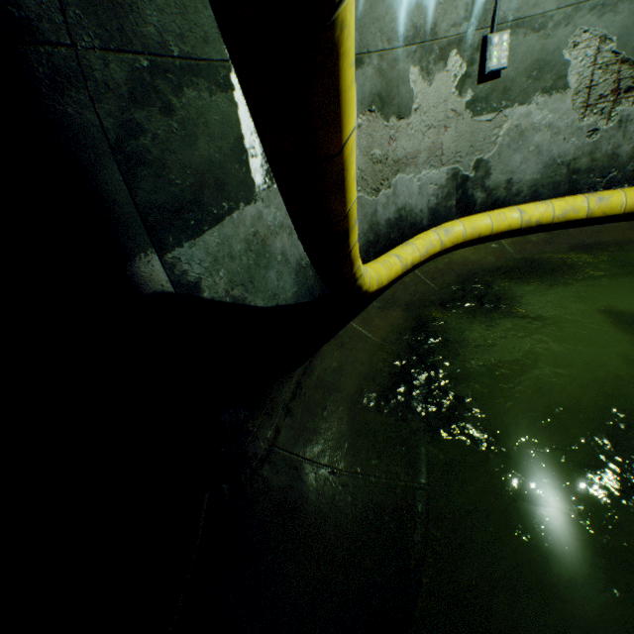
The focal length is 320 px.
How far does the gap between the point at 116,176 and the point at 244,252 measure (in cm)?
121

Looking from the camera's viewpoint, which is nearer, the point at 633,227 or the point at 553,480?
the point at 553,480

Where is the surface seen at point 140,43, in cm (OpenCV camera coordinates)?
(-91, -140, 163)

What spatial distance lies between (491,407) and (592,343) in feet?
5.10

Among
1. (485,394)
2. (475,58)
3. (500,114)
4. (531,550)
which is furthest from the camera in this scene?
(500,114)

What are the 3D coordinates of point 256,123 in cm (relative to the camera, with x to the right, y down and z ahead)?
(-25, -78, 128)

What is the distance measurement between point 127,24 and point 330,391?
3.08 metres

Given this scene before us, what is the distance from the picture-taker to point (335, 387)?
11.3 feet

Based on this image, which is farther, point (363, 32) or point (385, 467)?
point (363, 32)

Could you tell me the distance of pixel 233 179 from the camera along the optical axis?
2.53m

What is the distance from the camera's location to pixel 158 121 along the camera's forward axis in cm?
180

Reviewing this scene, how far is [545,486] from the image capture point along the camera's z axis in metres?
2.49

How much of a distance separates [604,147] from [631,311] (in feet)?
8.94

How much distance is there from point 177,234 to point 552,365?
3878 millimetres

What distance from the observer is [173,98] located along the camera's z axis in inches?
74.9

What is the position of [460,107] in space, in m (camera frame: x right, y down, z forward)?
(2.03, -2.97, 4.49)

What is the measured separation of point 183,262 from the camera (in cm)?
204

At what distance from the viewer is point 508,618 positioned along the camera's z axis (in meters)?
1.94

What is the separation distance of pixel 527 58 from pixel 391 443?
5.30 metres

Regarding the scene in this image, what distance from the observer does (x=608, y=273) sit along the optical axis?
14.4 feet

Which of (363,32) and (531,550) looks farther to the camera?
(363,32)

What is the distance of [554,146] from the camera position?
4.86m

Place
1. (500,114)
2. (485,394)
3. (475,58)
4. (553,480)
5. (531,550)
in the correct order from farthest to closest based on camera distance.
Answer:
1. (500,114)
2. (475,58)
3. (485,394)
4. (553,480)
5. (531,550)
